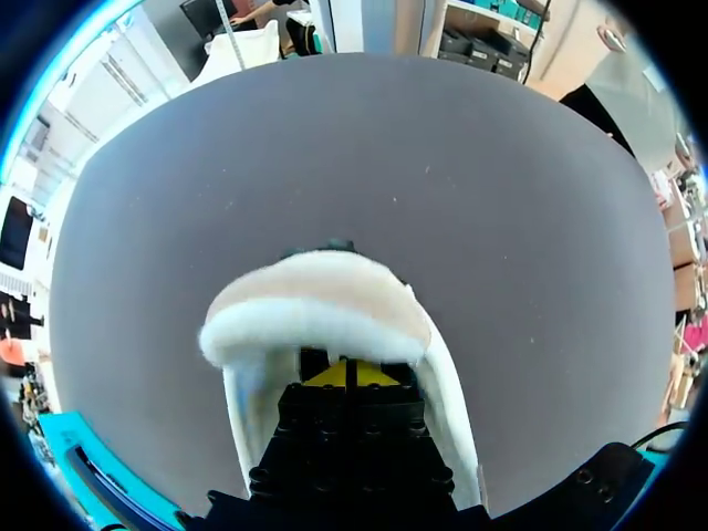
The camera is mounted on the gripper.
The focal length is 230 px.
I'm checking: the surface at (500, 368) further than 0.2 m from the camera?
No
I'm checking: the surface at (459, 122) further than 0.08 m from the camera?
Yes
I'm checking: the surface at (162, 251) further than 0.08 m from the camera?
Yes
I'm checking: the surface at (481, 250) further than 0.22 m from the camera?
No
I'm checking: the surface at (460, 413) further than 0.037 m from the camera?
Yes
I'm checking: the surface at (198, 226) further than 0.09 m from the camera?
Yes
